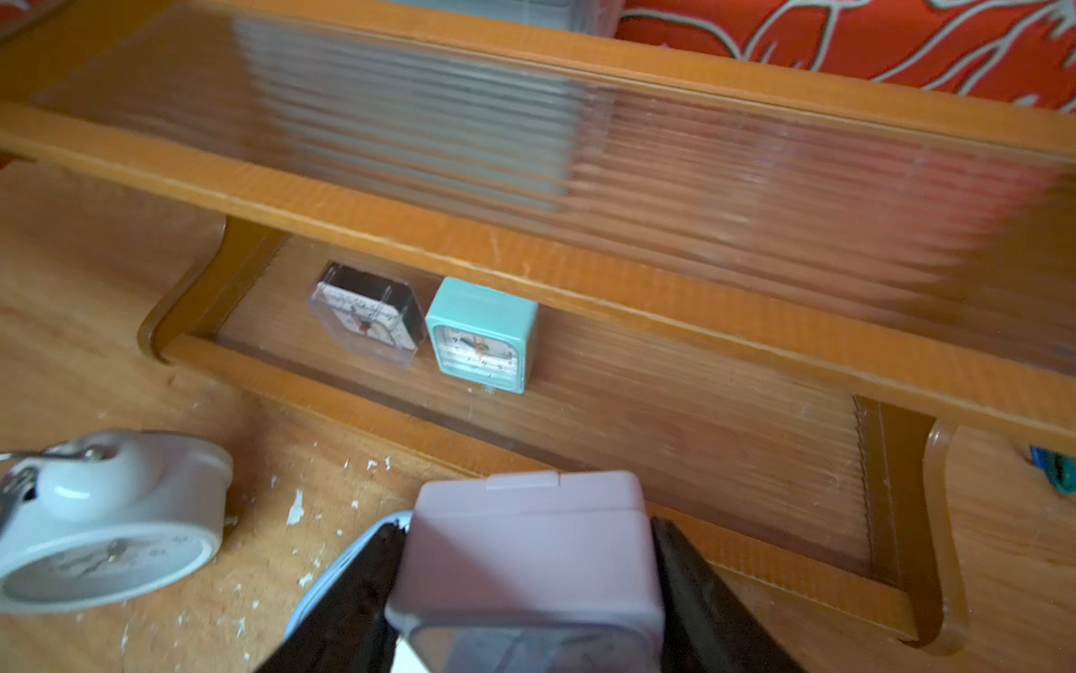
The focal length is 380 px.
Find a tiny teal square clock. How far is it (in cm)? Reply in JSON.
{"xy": [479, 323], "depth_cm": 21.2}
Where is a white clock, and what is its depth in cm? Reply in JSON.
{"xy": [110, 503], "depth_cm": 16.0}
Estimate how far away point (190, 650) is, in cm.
20.6
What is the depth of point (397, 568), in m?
0.082
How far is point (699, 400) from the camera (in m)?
0.268
